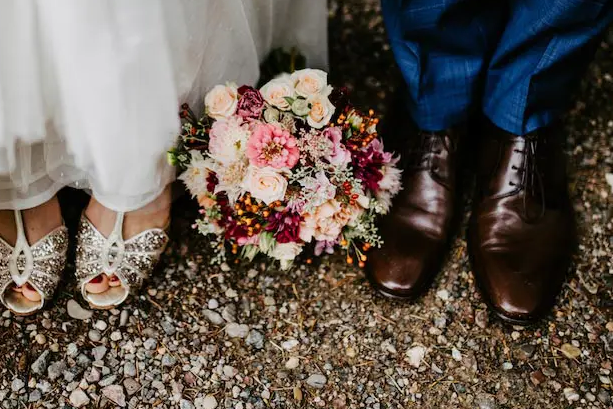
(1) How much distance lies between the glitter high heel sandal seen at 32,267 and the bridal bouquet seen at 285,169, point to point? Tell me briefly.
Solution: Looks like 27.4 centimetres.
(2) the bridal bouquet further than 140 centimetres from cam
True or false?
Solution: False.
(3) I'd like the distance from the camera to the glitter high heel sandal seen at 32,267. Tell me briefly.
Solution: Approximately 105.9 centimetres.
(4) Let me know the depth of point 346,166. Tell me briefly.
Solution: Its depth is about 102.9 centimetres.
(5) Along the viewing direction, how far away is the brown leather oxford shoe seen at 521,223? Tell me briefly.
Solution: I'd estimate 107.7 centimetres.
